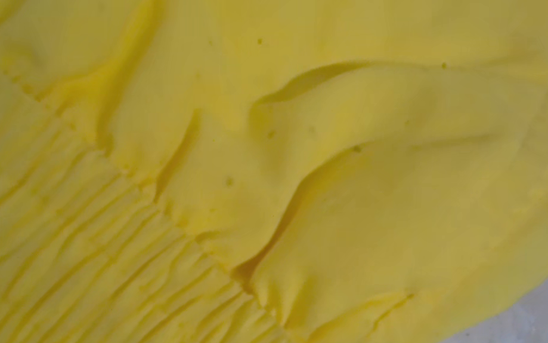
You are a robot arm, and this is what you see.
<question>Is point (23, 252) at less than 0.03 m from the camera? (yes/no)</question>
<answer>no</answer>
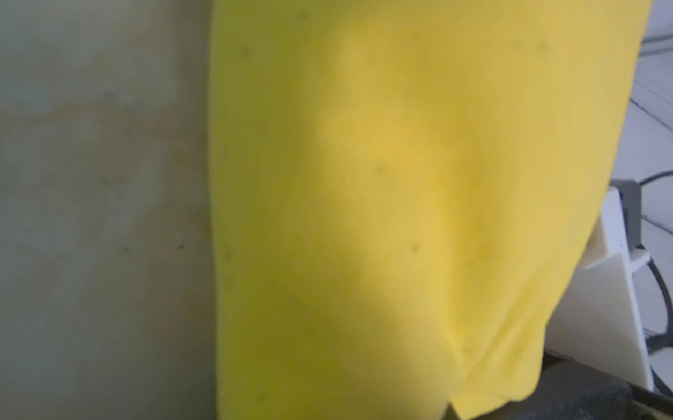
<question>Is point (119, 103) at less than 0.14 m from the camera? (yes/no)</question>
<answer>yes</answer>
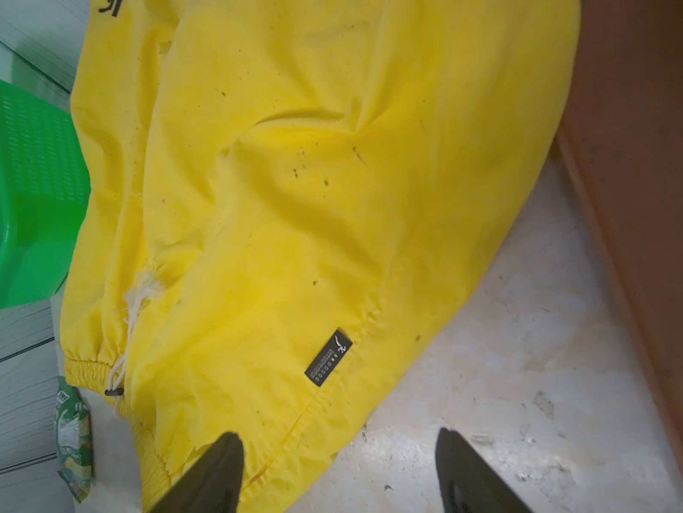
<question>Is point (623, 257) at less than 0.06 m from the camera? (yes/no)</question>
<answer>no</answer>
